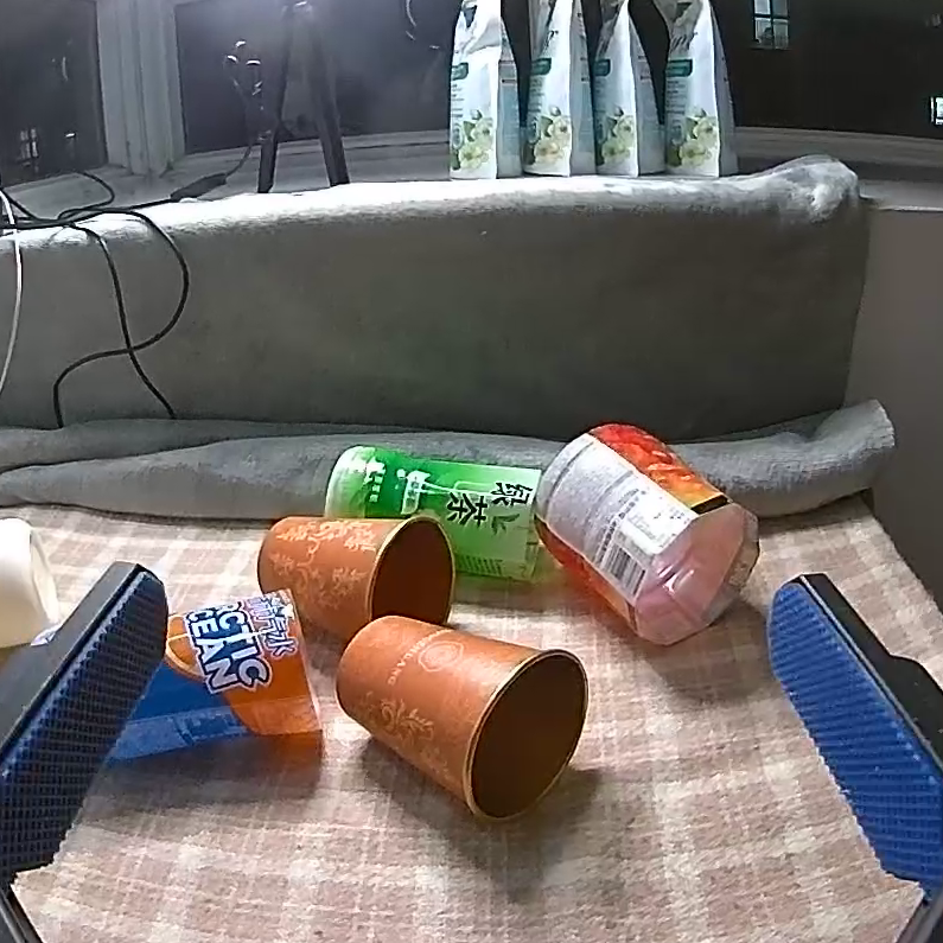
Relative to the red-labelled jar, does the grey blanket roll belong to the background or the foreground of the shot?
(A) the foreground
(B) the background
B
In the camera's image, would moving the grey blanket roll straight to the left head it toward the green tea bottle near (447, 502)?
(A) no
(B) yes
A
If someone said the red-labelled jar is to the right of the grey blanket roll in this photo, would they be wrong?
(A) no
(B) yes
A
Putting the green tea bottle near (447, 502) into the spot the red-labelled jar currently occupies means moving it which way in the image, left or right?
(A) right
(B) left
A
